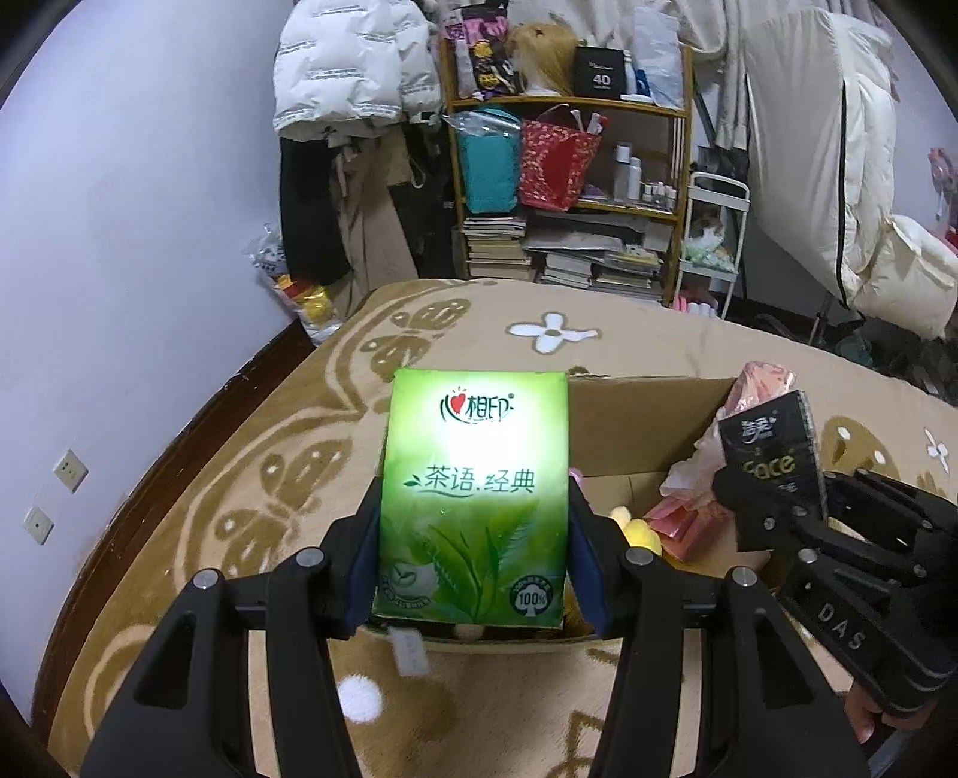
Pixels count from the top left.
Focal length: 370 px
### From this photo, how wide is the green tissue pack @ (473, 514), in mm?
It's about 49mm across.

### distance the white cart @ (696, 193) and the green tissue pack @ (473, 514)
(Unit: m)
Best guess: 1.097m.

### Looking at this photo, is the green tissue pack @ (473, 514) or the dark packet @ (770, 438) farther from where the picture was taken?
The dark packet is further away.

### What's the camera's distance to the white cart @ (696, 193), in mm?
Somewhere near 783mm.

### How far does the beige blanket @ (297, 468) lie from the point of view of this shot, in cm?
Its depth is about 33.0cm.

